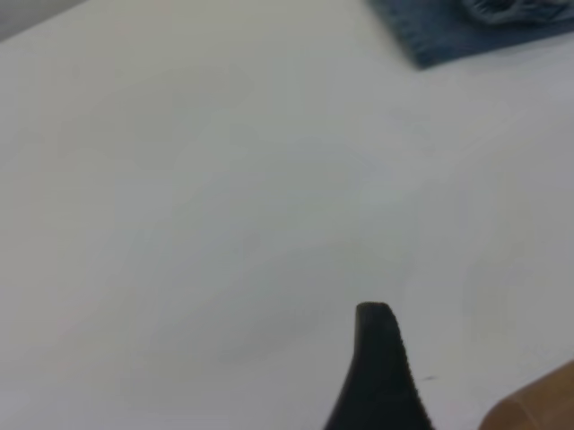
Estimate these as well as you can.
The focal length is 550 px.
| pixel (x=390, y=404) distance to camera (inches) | 3.4 |
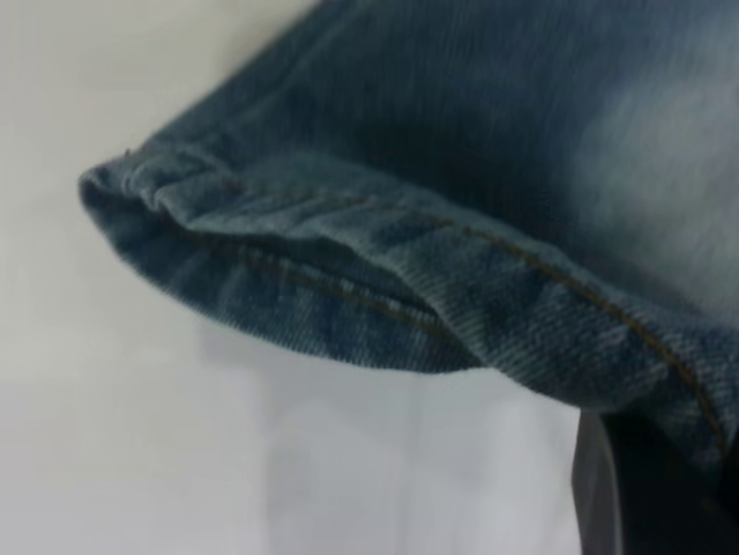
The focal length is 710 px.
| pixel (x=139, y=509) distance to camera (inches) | 11.2 |
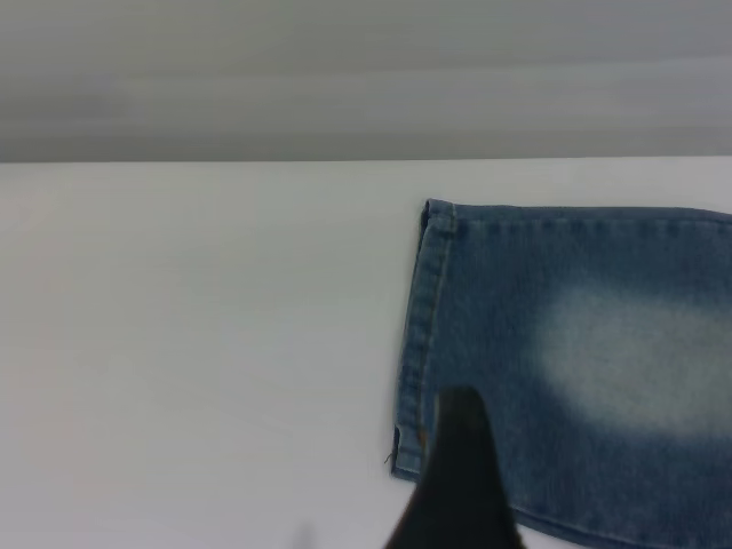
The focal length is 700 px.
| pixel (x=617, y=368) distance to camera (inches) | 17.4 |
